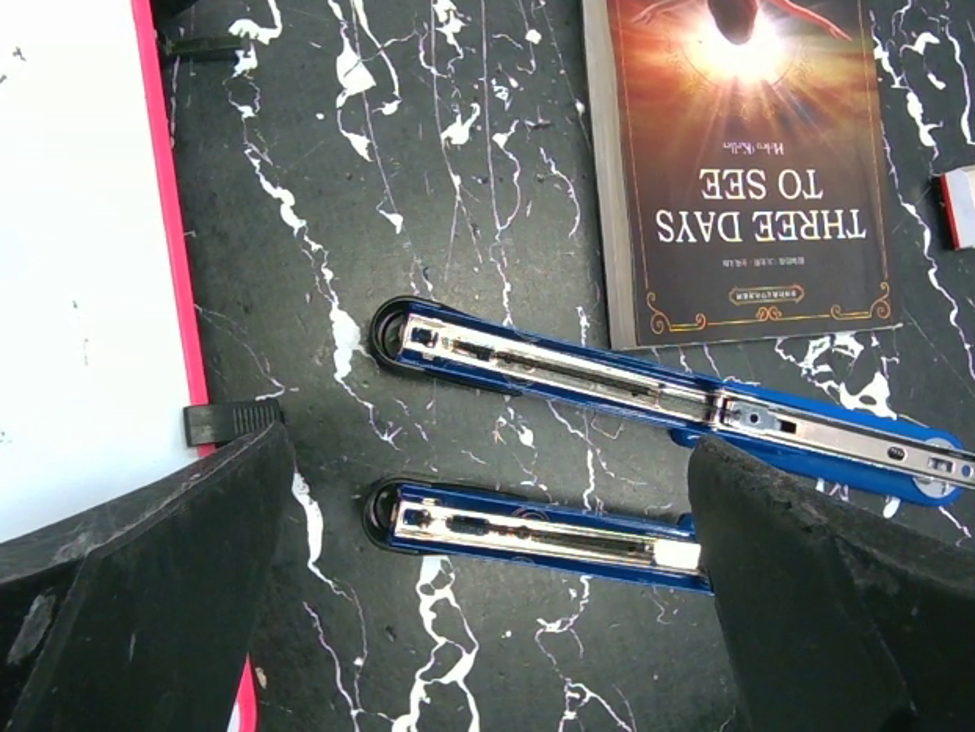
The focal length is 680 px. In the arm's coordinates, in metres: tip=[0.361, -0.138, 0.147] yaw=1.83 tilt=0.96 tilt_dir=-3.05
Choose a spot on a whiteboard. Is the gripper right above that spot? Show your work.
Whiteboard: pixel (21, 386)
Where the gripper would land: (415, 425)
Offset right in the image ~ -0.116 m
Offset up in the image ~ 0.013 m
Image right, in the arm's axes = (cos(yaw), sin(yaw)) = (cos(1.83), sin(1.83)) = (-0.256, 0.967)
Image up, in the arm's axes = (-sin(yaw), cos(yaw)) = (-0.967, -0.256)
Move = offset right * image right + offset up * image up = -0.116 * (-0.256, 0.967) + 0.013 * (-0.967, -0.256) = (0.017, -0.116) m
Goal = tip + move = (0.361, -0.138) + (0.017, -0.116) = (0.378, -0.254) m
Distance to move = sqrt(0.017**2 + (-0.116)**2) = 0.117 m
Lined up (within 0.02 m)? 0.117 >= 0.02, so no
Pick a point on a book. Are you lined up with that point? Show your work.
Book: pixel (731, 72)
Where the gripper would land: (415, 425)
Offset right in the image ~ 0.136 m
Offset up in the image ~ 0.155 m
Image right, in the arm's axes = (cos(yaw), sin(yaw)) = (cos(1.83), sin(1.83)) = (-0.256, 0.967)
Image up, in the arm's axes = (-sin(yaw), cos(yaw)) = (-0.967, -0.256)
Move = offset right * image right + offset up * image up = 0.136 * (-0.256, 0.967) + 0.155 * (-0.967, -0.256) = (-0.185, 0.092) m
Goal = tip + move = (0.361, -0.138) + (-0.185, 0.092) = (0.176, -0.046) m
Distance to move = sqrt((-0.185)**2 + 0.092**2) = 0.207 m
Lined up (within 0.02 m)? 0.207 >= 0.02, so no
